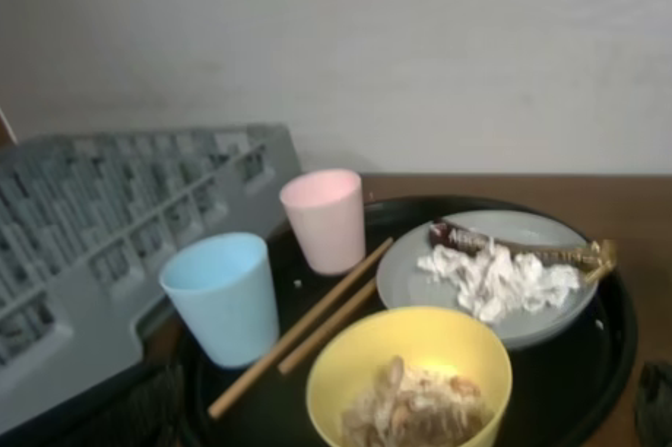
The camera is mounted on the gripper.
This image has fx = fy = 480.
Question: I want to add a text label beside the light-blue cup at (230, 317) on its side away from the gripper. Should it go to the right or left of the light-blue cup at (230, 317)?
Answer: left

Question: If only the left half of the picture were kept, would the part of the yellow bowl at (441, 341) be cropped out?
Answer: yes

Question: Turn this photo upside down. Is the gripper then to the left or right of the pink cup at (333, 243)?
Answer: left

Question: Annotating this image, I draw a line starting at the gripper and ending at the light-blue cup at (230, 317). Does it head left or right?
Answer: left

